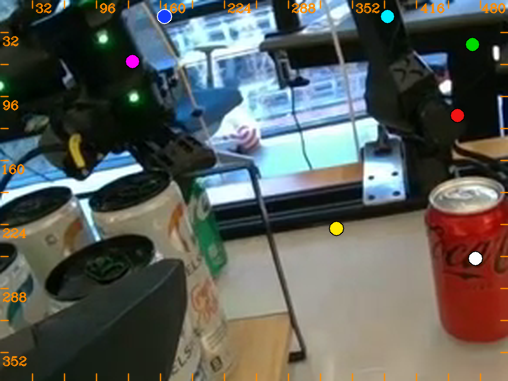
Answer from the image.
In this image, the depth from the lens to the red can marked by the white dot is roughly 39.1 cm.
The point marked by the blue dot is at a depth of 329.5 cm.
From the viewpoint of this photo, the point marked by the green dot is 87.9 cm away.
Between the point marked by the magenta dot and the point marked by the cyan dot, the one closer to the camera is the point marked by the magenta dot.
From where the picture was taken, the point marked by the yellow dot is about 65.1 cm away.
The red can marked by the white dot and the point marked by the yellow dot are 26.7 cm apart.
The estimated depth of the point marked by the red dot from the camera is 61.0 cm.
